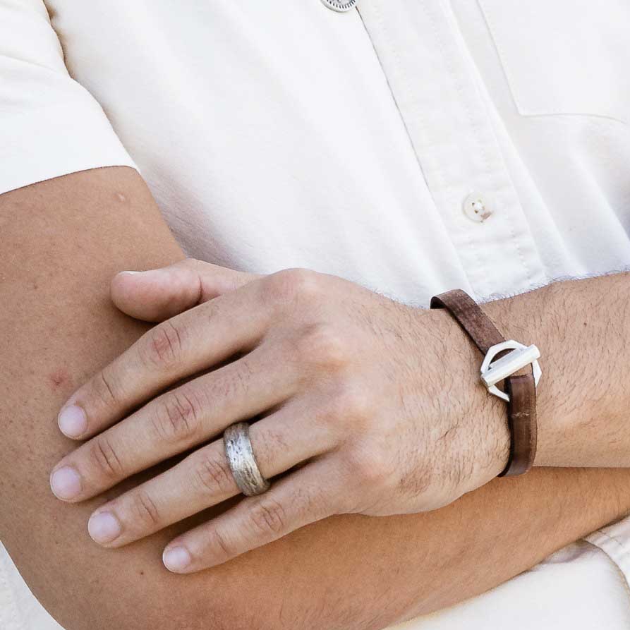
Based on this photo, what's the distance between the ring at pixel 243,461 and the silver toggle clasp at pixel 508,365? 0.100 meters
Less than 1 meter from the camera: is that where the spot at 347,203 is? yes
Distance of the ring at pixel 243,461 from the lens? 0.460 meters
